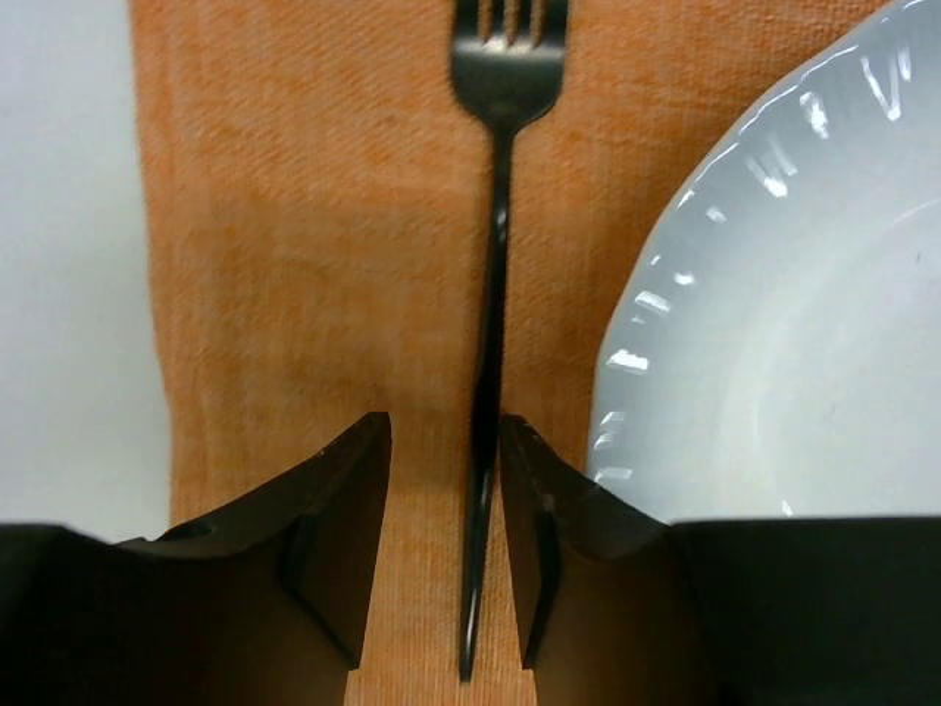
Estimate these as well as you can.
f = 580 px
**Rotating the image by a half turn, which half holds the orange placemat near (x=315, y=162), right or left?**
right

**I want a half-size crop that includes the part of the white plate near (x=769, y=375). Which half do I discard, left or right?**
left

